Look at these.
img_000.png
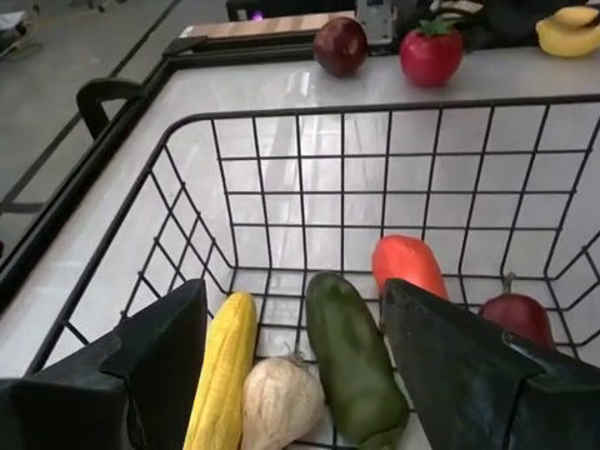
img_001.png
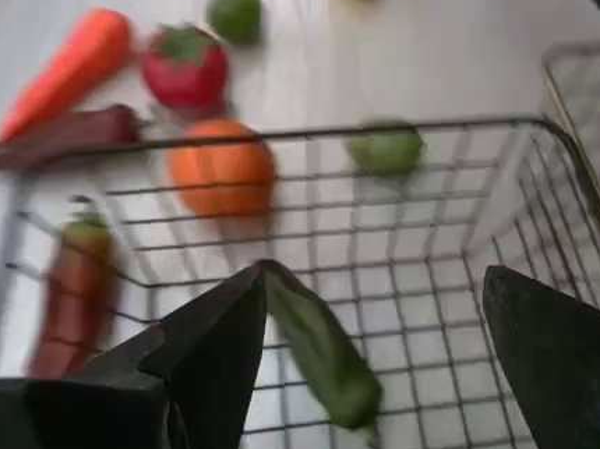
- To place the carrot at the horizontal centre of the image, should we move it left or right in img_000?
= left
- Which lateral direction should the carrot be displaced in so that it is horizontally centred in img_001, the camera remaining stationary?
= right
